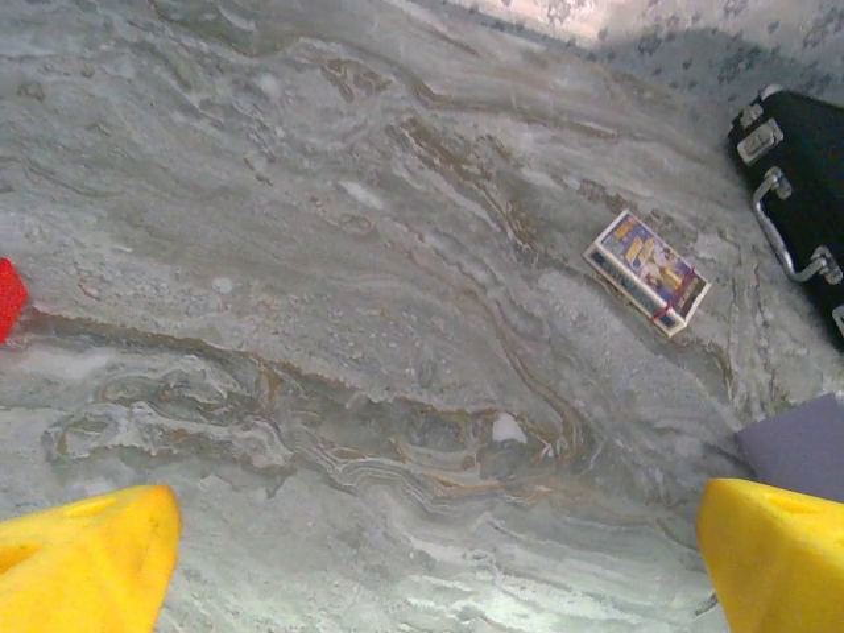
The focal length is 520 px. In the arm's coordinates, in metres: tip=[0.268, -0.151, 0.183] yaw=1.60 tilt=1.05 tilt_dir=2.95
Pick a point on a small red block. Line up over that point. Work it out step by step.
Small red block: at (13, 290)
Going straight down, the gripper lands at: (298, 587)
Error right in the picture: about -0.146 m
Error up in the picture: about 0.113 m
Picture right, in the arm's axes = (cos(yaw), sin(yaw)) = (cos(1.60), sin(1.60)) = (-0.029, 1.000)
Picture up, in the arm's axes = (-sin(yaw), cos(yaw)) = (-1.000, -0.029)
Move = error right * picture right + error up * picture up = -0.146 * (-0.029, 1.000) + 0.113 * (-1.000, -0.029) = (-0.109, -0.149) m
New position = tip + move = (0.268, -0.151) + (-0.109, -0.149) = (0.159, -0.300) m
Distance to move = sqrt((-0.109)^2 + (-0.149)^2) = 0.185 m
Already lined up (within 0.02 m)? 0.185 >= 0.02, so no
